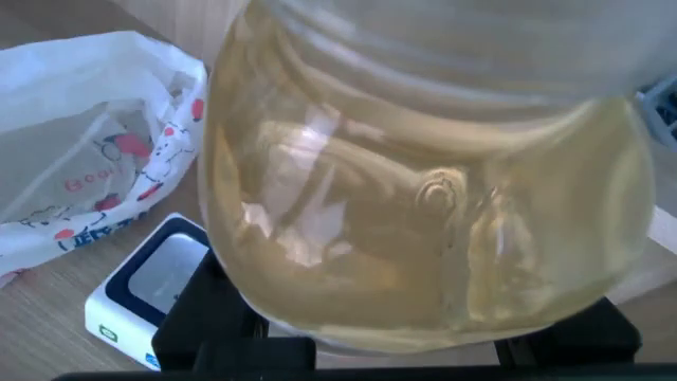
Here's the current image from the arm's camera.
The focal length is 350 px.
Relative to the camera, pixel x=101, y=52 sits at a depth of 37.4 centimeters.
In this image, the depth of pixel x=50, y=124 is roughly 37.3 centimeters.
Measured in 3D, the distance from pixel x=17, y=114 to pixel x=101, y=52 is 10.3 centimeters.
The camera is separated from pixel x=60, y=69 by 35.2 centimeters.
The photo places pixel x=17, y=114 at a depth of 34.6 centimeters.
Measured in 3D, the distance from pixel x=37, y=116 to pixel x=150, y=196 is 15.1 centimeters.
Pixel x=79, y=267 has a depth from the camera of 31.6 centimeters.
